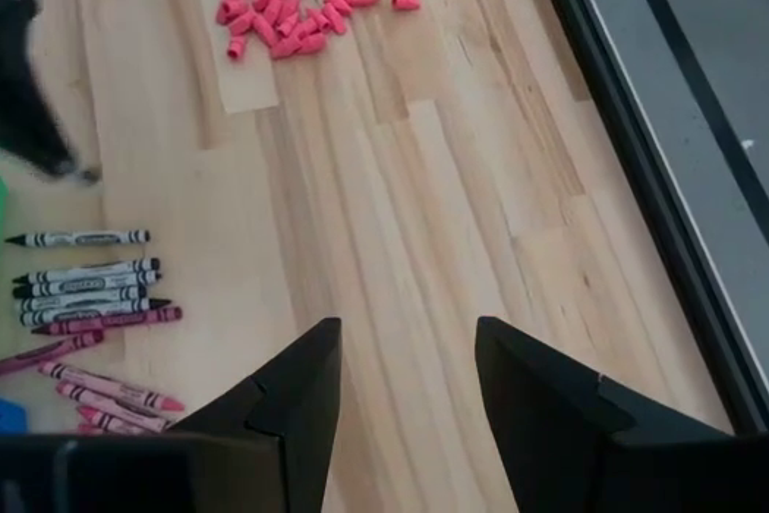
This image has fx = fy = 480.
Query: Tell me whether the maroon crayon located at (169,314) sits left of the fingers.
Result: Yes.
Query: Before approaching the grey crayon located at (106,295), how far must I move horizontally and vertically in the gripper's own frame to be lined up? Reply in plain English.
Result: The in-plane displacement from the gripper axis to the grey crayon located at (106,295) amounts to 18.2 cm left and 7.9 cm down.
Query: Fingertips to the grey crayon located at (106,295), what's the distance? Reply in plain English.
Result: The Euclidean distance from the gripper fingertips to the grey crayon located at (106,295) is 27.0 cm.
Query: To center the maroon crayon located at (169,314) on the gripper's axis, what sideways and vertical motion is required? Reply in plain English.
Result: To center the maroon crayon located at (169,314) on the tool axis, the gripper moves 14.0 cm left and 9.0 cm down.
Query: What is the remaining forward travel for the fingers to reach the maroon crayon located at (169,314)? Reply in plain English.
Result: The fingertips would come level with the maroon crayon located at (169,314) after a forward move of 17.8 cm.
